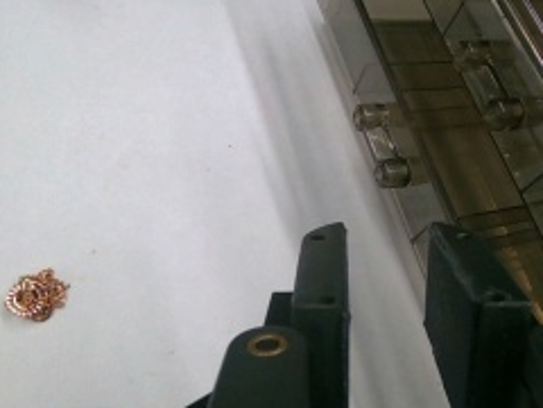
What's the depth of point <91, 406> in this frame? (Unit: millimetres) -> 176 millimetres
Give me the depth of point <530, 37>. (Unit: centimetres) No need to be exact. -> 15 centimetres
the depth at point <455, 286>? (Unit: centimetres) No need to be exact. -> 8 centimetres
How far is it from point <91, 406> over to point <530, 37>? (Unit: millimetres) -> 191 millimetres
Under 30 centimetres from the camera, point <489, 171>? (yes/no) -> yes
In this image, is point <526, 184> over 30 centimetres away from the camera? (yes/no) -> no
